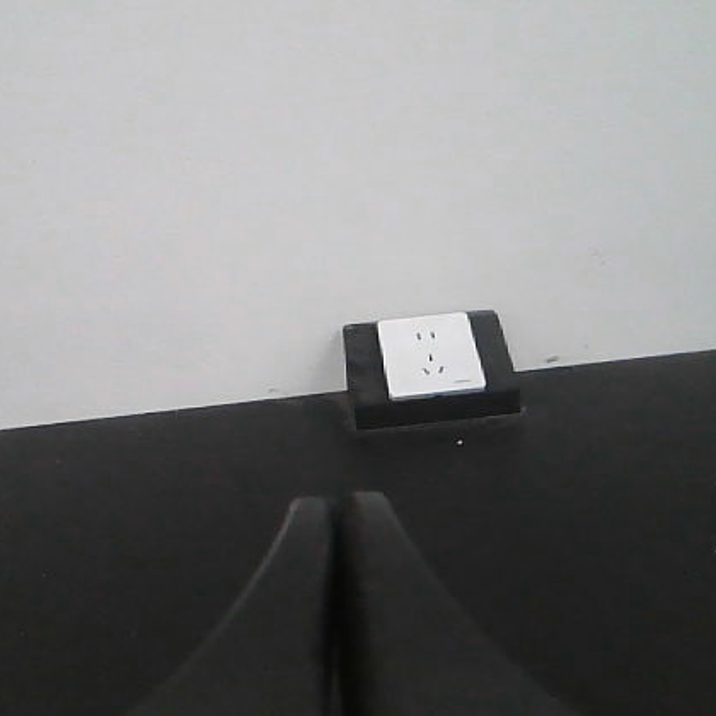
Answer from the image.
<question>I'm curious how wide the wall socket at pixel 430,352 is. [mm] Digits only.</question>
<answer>84</answer>
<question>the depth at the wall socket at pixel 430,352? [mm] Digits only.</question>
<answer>762</answer>
